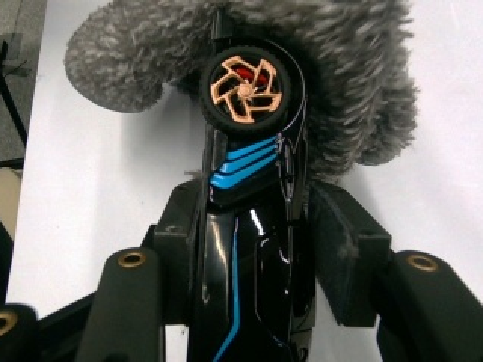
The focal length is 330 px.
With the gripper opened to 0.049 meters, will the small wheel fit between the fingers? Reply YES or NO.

YES

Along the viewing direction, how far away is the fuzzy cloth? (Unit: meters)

0.124 meters

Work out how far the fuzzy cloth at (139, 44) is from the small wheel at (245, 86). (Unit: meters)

0.065 meters

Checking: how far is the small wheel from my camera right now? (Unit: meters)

0.079 meters

